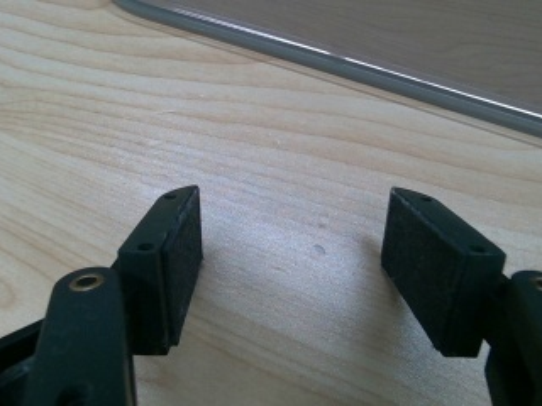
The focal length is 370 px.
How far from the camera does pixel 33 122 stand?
0.131 metres

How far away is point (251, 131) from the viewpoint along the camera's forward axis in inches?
5.13

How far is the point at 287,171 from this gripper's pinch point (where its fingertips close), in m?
0.019

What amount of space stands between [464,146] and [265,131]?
7.0 cm

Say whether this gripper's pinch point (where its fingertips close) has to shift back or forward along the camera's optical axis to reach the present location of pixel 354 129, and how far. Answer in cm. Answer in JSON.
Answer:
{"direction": "forward", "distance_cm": 1.9}

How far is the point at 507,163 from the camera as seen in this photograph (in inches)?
4.93

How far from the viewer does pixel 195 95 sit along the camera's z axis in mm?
139

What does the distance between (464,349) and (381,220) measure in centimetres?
5.2

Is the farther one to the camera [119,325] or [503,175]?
[503,175]

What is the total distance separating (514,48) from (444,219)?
4.79 inches

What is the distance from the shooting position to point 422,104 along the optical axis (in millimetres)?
138

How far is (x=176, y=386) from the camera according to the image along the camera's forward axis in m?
0.090

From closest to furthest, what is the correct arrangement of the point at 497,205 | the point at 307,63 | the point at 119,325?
the point at 119,325
the point at 497,205
the point at 307,63

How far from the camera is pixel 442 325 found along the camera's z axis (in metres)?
0.066

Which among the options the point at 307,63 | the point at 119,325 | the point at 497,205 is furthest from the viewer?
the point at 307,63

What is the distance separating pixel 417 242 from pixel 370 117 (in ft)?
0.226

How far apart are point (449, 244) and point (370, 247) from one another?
4.3 cm

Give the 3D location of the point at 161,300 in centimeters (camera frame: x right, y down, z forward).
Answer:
(-2.0, 1.8, 6.7)

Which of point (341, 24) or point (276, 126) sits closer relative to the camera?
point (276, 126)

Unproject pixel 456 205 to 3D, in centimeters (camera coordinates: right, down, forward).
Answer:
(5.8, 0.1, 11.7)

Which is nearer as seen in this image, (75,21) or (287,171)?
(287,171)

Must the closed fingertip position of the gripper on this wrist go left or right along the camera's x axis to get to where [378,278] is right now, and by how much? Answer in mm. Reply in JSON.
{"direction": "right", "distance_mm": 24}

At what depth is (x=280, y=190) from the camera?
119 millimetres

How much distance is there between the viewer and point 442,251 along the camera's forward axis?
0.224 ft

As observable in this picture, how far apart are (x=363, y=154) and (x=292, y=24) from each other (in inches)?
2.80

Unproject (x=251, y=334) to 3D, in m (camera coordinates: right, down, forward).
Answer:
(-0.005, 0.035, 0.097)

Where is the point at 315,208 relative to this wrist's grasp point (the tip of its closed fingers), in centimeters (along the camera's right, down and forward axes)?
(0.7, -0.5, 0.3)
